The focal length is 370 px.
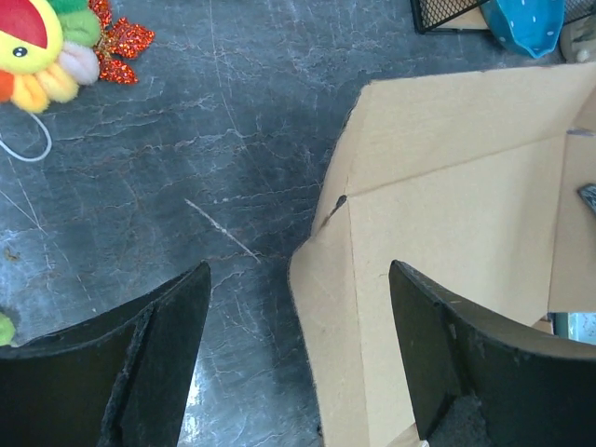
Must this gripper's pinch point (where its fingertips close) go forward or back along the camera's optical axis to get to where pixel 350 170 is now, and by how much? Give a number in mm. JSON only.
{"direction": "forward", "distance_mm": 30}

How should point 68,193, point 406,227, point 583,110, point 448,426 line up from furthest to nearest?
point 583,110, point 406,227, point 68,193, point 448,426

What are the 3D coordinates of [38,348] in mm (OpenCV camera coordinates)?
(-49, 23, 67)

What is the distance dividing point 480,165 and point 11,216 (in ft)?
0.910

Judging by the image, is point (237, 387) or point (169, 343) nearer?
point (169, 343)

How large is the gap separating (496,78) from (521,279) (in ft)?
0.663

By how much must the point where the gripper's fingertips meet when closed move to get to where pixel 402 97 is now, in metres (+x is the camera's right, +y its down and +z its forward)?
(0.047, -0.077, 0.017)

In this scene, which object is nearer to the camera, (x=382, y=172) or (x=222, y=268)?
(x=382, y=172)

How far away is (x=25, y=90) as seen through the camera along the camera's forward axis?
169mm

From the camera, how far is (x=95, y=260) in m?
0.197

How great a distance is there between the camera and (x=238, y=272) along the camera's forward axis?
0.248 metres

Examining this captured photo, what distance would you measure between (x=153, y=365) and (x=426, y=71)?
369 millimetres

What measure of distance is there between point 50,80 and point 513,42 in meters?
0.441

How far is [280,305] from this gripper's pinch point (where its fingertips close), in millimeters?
127

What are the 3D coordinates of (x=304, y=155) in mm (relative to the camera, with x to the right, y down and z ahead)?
(1, -53, 278)

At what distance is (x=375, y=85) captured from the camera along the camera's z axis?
5.97 inches

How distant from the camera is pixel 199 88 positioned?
0.229 m

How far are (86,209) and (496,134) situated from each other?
0.255 m

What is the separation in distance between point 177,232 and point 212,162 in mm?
50

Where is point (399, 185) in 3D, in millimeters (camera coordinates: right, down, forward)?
(56, -23, 213)

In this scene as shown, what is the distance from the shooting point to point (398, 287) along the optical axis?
13.9cm

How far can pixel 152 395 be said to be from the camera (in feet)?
0.304

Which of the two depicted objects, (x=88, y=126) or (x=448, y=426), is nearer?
(x=448, y=426)

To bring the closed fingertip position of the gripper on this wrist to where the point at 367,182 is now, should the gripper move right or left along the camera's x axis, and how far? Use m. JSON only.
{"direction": "right", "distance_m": 0.036}

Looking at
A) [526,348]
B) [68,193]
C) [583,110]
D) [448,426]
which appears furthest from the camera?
[583,110]

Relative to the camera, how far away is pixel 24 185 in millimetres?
178

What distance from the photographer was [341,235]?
0.188 meters
